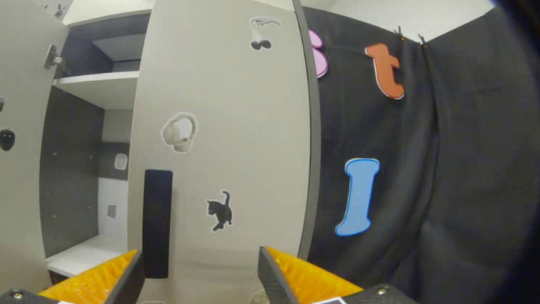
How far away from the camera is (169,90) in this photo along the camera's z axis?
26.5 cm

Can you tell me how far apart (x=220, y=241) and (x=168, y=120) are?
195 millimetres

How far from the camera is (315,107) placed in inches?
14.84

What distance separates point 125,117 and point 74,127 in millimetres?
171

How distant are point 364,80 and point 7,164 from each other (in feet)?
3.406

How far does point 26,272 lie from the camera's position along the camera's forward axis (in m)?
0.189

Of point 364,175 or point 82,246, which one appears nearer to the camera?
point 82,246

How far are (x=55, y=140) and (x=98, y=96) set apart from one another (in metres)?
0.166

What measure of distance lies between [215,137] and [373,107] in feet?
2.312

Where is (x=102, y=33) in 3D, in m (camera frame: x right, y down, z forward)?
(-0.365, -0.330, 0.379)

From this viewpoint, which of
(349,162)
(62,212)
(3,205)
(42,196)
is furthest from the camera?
(349,162)

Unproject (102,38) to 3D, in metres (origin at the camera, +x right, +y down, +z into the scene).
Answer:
(-0.382, -0.331, 0.400)

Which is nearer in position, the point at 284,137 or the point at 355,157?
the point at 284,137

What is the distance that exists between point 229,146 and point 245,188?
6.8 centimetres

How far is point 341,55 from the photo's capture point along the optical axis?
798 millimetres

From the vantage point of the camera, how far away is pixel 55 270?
26.2cm

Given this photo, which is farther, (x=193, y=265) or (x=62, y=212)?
(x=62, y=212)

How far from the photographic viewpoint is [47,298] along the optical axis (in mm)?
44

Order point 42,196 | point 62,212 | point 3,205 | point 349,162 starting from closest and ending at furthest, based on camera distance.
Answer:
1. point 3,205
2. point 42,196
3. point 62,212
4. point 349,162

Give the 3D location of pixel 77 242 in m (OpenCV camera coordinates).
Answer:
(-0.477, 0.280, 0.409)

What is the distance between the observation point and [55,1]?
499 millimetres

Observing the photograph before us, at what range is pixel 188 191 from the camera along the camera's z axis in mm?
274

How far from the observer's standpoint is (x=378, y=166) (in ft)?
2.626
